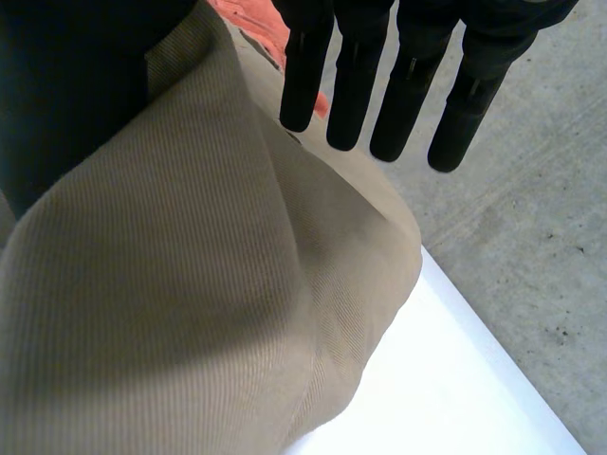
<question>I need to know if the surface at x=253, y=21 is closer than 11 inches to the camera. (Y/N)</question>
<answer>N.</answer>
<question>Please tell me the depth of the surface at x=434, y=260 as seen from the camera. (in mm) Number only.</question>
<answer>627</answer>
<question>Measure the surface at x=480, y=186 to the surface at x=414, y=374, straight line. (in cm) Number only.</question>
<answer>45.0</answer>
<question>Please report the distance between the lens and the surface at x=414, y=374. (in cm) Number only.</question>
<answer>24.6</answer>
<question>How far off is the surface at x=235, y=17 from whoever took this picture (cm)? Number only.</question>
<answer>41.8</answer>
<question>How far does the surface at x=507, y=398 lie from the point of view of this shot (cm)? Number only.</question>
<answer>36.9</answer>
